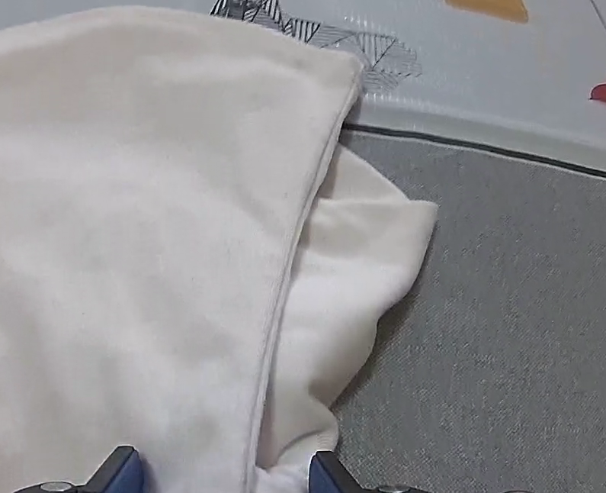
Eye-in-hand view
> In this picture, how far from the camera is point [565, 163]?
280 mm
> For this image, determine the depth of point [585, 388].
216 mm
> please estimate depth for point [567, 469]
197 mm
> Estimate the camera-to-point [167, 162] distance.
232 mm
